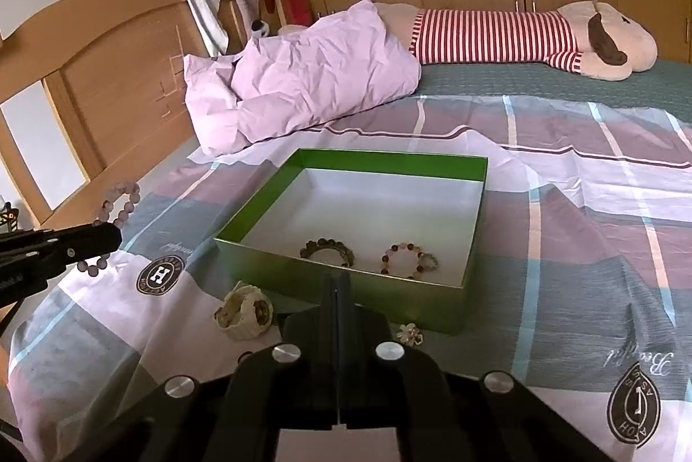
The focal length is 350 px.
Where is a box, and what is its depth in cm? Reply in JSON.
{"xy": [372, 202], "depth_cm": 48.9}
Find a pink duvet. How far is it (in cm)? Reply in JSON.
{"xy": [343, 66], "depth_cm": 74.1}
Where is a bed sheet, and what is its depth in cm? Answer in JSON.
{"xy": [586, 320], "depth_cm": 25.9}
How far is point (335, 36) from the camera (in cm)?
78.9
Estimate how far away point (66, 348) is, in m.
0.344
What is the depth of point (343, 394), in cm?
7.2
